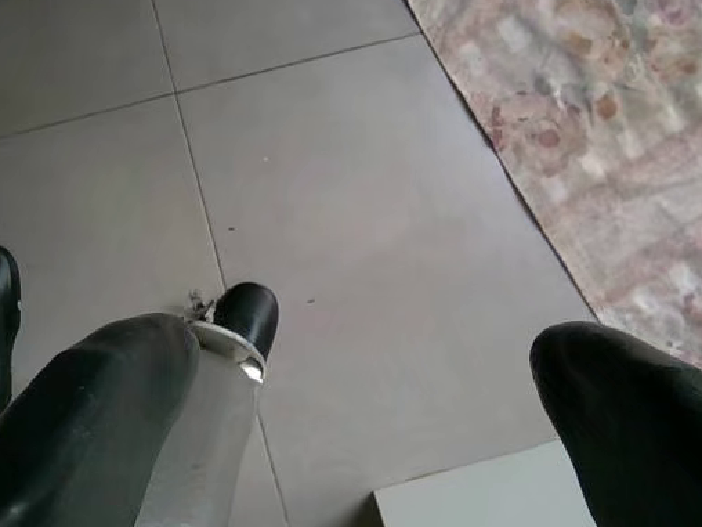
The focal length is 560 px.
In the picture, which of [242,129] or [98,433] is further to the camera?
[242,129]

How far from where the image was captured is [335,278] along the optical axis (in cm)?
64.7

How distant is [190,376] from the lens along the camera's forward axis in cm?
10.4

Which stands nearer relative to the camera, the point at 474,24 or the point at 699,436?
the point at 699,436

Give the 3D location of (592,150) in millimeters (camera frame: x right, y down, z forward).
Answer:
(283, -132, 676)

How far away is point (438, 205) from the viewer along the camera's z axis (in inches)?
25.97

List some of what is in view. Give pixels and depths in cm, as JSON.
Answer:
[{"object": "grey tiled floor", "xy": [330, 159], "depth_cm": 64.9}]

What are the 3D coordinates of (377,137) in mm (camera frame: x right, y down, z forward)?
(31, -145, 654)

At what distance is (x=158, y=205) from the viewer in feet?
2.072

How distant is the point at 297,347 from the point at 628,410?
0.581 m

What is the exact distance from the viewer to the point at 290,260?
2.111 feet

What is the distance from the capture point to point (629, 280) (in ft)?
2.233

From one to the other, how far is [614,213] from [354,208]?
308 millimetres

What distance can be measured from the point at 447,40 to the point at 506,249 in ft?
0.832

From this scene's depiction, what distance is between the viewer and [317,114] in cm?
64.8

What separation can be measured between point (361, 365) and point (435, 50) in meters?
0.378

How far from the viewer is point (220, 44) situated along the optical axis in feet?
2.103

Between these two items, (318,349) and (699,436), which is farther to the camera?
(318,349)
